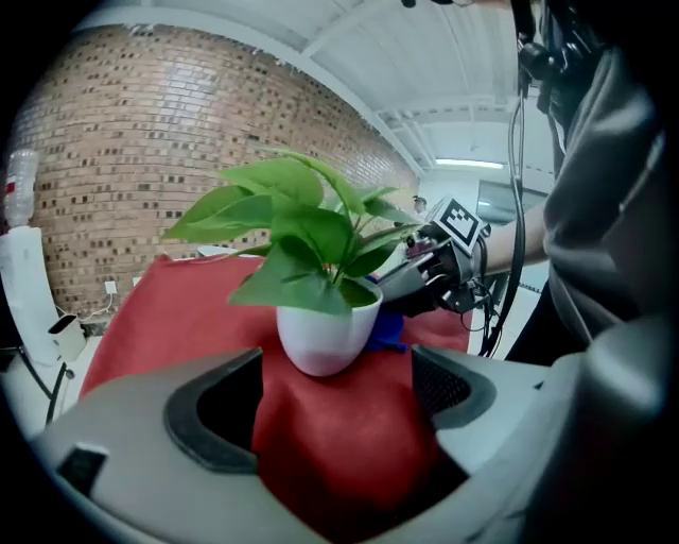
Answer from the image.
Measured from the camera, the closer of the spot at column 415, row 125 and the spot at column 401, row 131 is the spot at column 415, row 125.
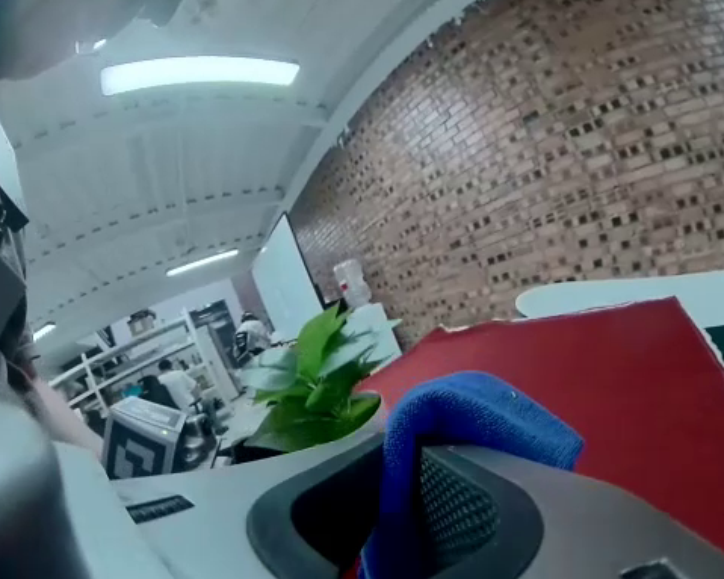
Measured from the camera, the closer of the spot at column 253, row 147 and the spot at column 493, row 229 is the spot at column 493, row 229.
